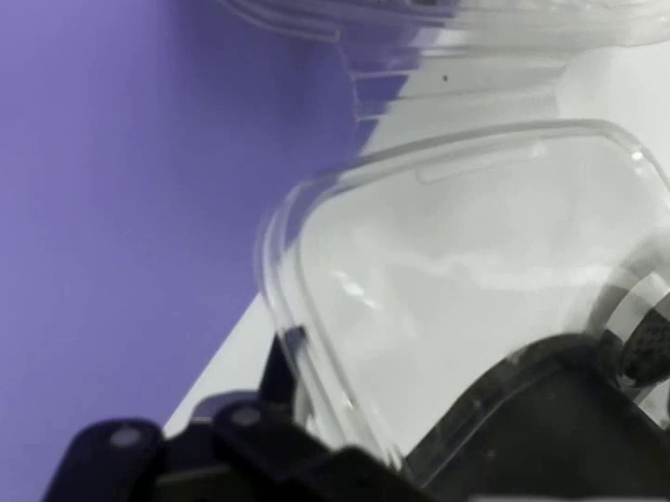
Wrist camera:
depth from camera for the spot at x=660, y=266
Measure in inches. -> 15.2
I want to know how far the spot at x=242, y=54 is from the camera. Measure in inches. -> 8.5
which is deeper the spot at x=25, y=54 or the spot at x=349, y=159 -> spot at x=349, y=159
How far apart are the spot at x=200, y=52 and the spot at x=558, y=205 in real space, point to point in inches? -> 7.7
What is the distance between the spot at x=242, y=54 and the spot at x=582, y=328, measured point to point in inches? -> 11.0
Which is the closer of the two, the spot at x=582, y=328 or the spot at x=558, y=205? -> spot at x=558, y=205
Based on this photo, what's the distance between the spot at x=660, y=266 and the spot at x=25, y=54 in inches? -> 13.4
